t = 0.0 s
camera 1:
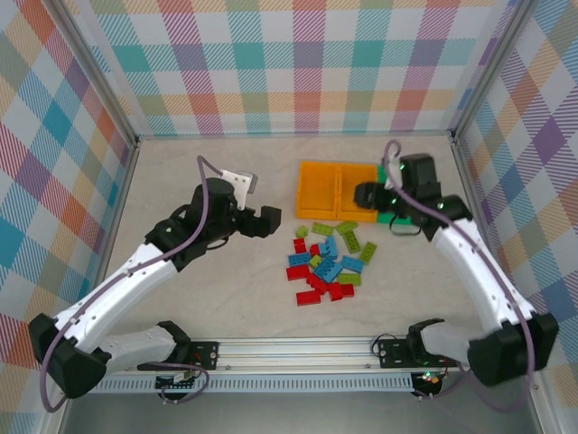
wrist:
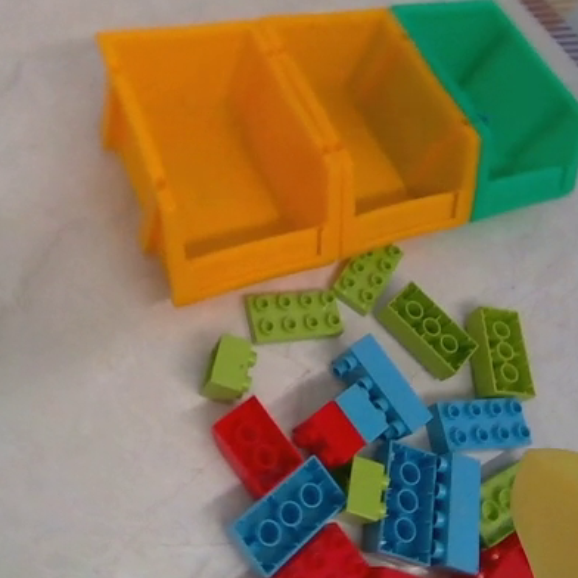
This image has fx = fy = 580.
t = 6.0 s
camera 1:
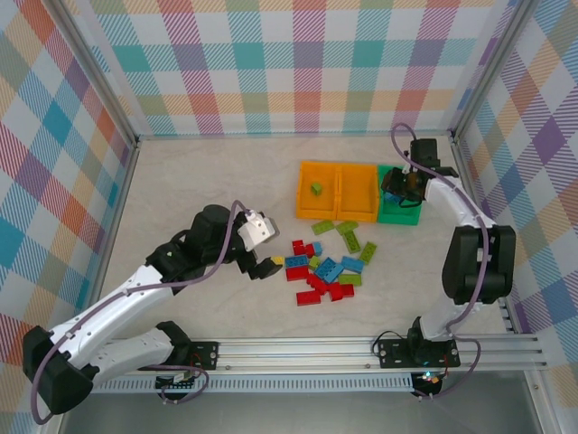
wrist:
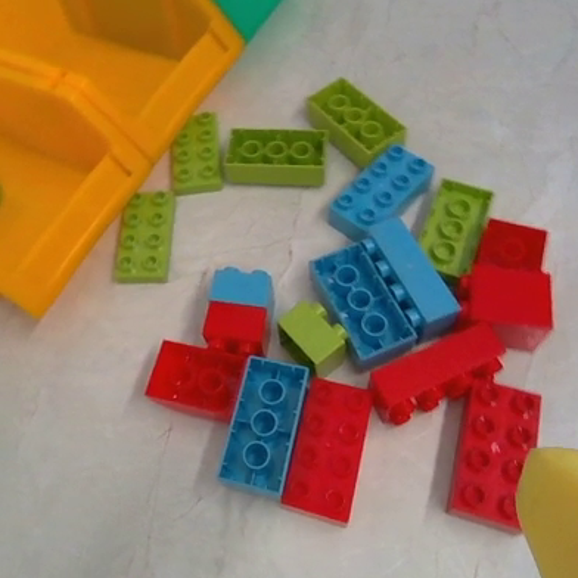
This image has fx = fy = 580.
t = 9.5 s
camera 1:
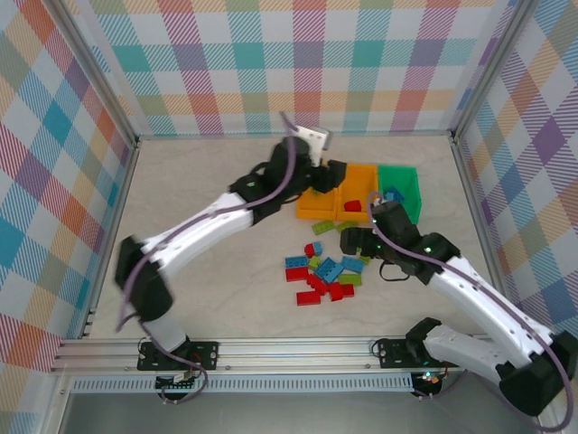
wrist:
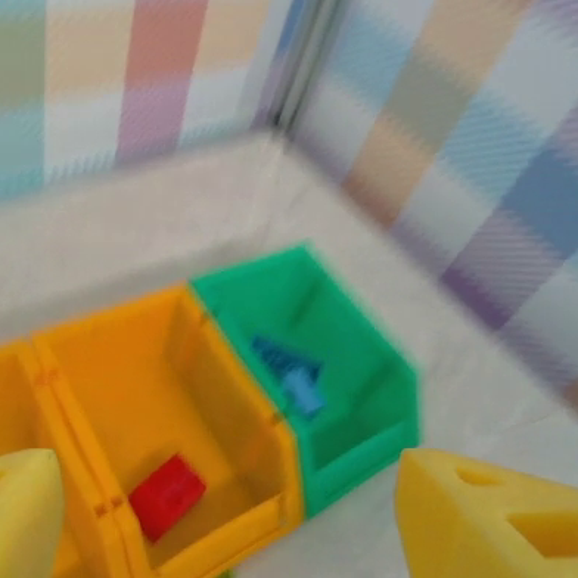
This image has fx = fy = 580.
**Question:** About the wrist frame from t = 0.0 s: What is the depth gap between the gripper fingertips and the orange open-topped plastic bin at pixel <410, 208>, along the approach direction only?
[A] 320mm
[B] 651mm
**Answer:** A

